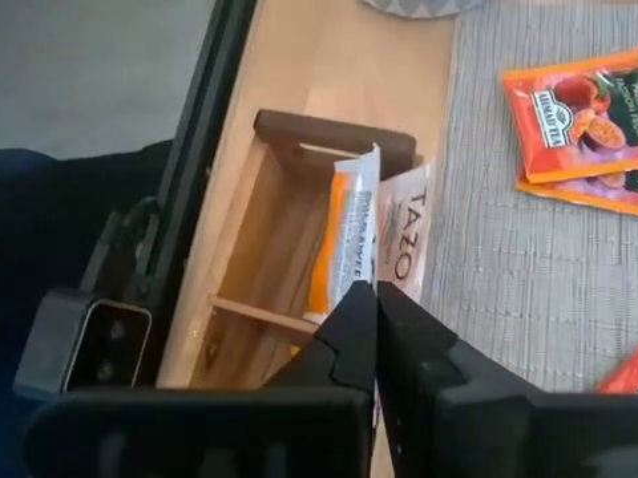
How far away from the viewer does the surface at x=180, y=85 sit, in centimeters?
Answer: 129.8 centimeters
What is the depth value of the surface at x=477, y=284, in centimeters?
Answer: 20.3 centimeters
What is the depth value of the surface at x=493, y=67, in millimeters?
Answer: 233 millimeters
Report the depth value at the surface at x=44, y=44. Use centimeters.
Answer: 145.3 centimeters
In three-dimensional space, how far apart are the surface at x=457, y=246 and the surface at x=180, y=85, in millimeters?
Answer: 1277 millimeters
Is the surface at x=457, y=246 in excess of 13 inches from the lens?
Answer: no
